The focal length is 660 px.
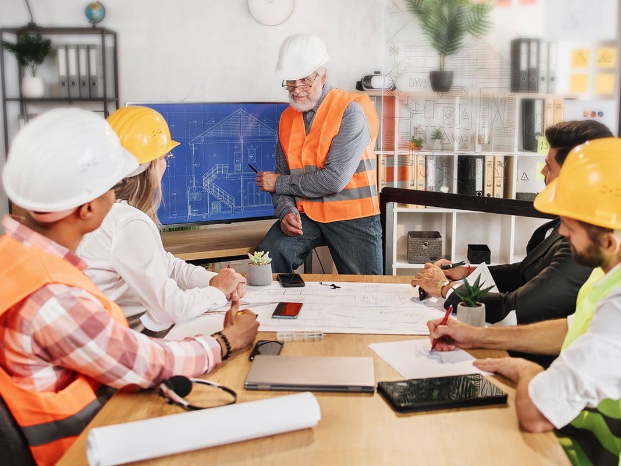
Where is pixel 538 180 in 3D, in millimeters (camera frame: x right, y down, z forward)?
(1069, -245, 3101)

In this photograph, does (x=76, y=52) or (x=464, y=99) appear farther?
(x=76, y=52)

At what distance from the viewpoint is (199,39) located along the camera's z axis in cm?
443

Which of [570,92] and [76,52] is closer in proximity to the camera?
[570,92]

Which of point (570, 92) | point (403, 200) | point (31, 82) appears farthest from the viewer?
point (31, 82)

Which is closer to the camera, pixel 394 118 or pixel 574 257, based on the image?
pixel 574 257

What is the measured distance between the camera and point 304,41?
332 cm

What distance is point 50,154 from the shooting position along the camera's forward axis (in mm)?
1220

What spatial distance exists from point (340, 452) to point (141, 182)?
1.34 metres

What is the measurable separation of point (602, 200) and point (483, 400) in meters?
0.45

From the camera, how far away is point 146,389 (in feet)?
4.54

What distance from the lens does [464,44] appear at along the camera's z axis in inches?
123

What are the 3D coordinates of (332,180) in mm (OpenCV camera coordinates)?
(111, -260, 3304)

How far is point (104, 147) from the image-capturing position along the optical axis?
4.30ft

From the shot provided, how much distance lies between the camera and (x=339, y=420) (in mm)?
1242

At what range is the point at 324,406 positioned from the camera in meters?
1.30

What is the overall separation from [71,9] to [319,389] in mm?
3905

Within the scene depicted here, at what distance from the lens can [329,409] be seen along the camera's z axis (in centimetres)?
129

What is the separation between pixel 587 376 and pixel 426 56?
7.79 ft

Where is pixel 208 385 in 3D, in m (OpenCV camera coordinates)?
(-0.21, 0.32, 1.40)

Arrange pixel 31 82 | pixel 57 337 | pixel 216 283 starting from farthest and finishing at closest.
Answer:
pixel 31 82 > pixel 216 283 > pixel 57 337

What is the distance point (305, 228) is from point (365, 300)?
4.73ft

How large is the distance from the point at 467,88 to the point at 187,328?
199 cm
